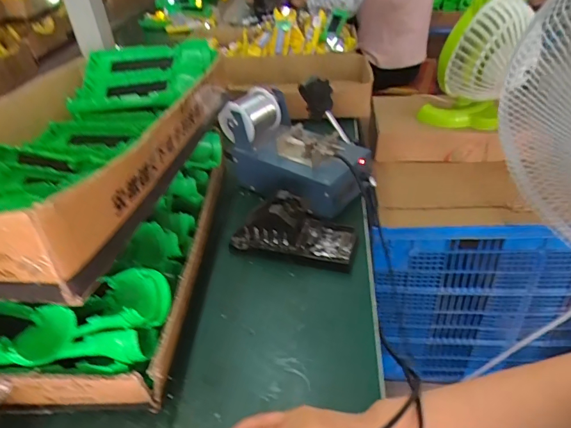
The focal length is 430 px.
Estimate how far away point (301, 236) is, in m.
0.531
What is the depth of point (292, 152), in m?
0.576
